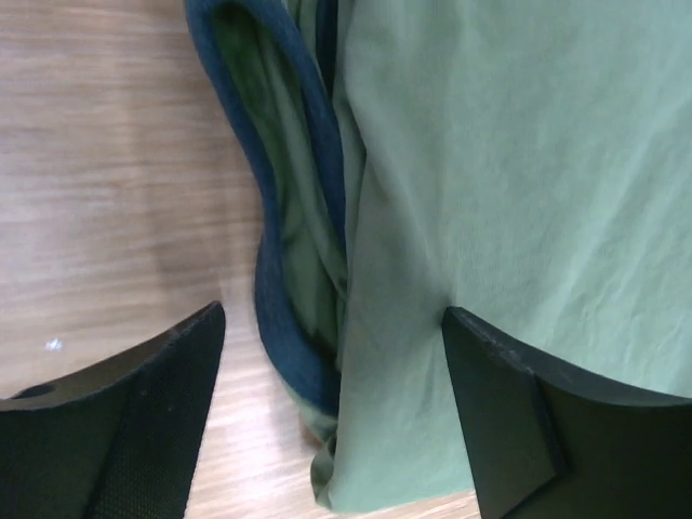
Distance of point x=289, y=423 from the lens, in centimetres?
approx. 19.0 cm
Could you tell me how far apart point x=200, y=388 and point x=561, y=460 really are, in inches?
approx. 3.7 in
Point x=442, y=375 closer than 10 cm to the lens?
no
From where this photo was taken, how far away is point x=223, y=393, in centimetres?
approx. 17.1 cm
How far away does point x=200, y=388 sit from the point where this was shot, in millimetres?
approx. 121 mm
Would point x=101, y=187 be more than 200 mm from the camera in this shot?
no
